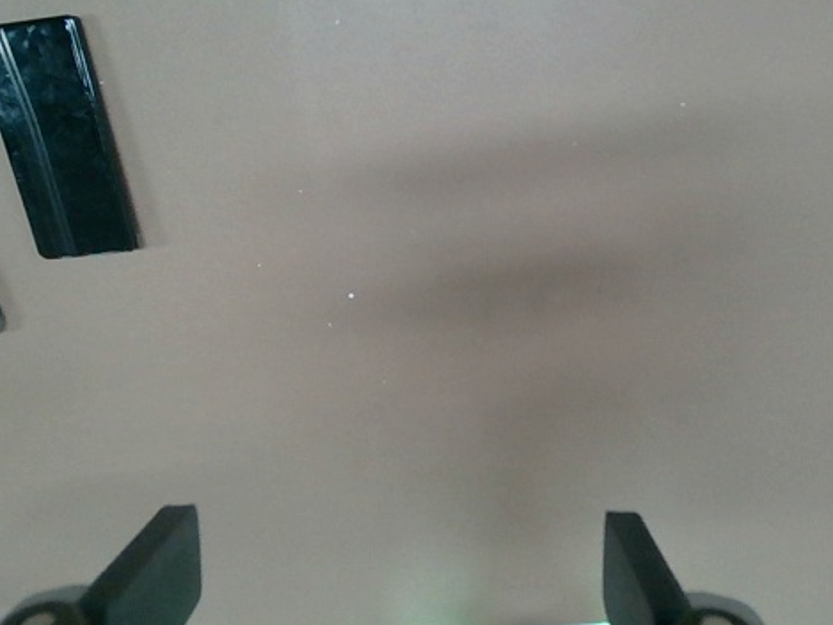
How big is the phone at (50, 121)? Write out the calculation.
Real size ≈ 15.7 cm
Edge pixels: (23, 22), (88, 254)
Apparent size = sqrt((88 - 23)^2 + (254 - 22)^2) = 241 px
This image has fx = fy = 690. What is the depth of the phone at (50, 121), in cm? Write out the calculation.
Depth = focal length * real size / apparent size = 690 * 15.7 / 241 = 45.0 cm
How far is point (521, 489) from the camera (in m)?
0.549
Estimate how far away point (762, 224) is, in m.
0.462
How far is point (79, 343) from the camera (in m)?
0.522
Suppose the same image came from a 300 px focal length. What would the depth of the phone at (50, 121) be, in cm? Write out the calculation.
Depth = focal length * real size / apparent size = 300 * 15.7 / 241 = 19.5 cm
